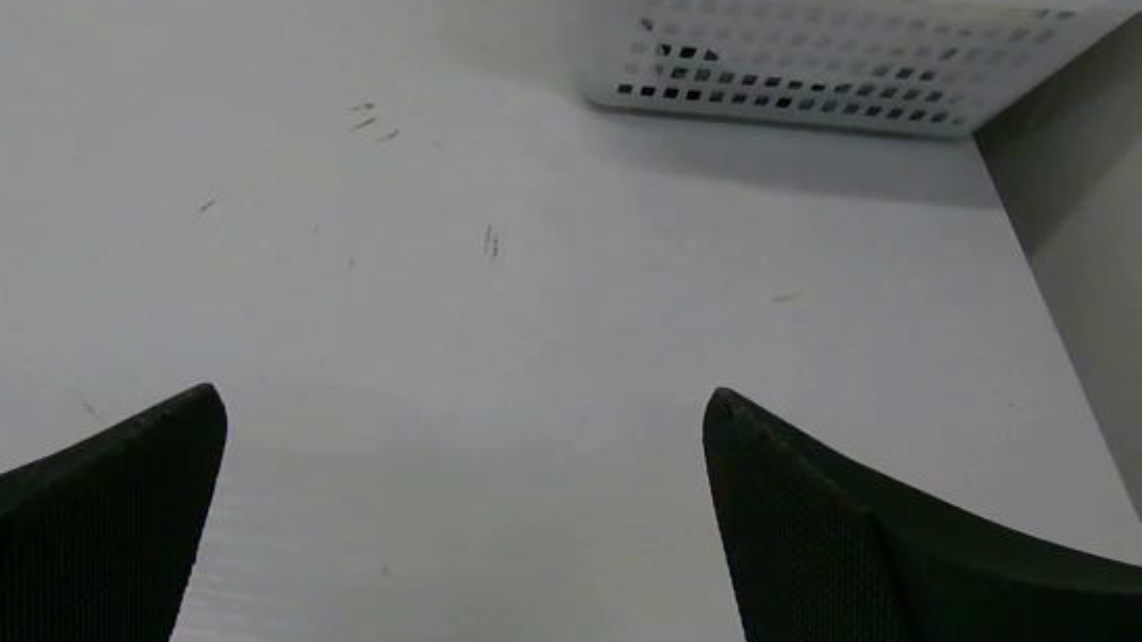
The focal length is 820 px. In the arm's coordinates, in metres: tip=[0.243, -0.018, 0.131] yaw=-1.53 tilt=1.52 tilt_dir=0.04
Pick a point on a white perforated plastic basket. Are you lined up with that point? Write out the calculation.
White perforated plastic basket: at (809, 44)
Where the gripper would land if it went straight down: (452, 606)
Gap right in the image ≈ 0.133 m
Gap up in the image ≈ 0.203 m
Image right, in the arm's axes = (cos(yaw), sin(yaw)) = (cos(-1.53), sin(-1.53)) = (0.041, -0.999)
Image up, in the arm's axes = (-sin(yaw), cos(yaw)) = (0.999, 0.041)
Move = gap right × image right + gap up × image up = 0.133 × (0.041, -0.999) + 0.203 × (0.999, 0.041) = (0.208, -0.125) m
New position = tip + move = (0.243, -0.018) + (0.208, -0.125) = (0.451, -0.143) m
Distance to move = √(0.208² + (-0.125)²) = 0.243 m
Lined up (within 0.02 m)? 0.243 ≥ 0.02, so no
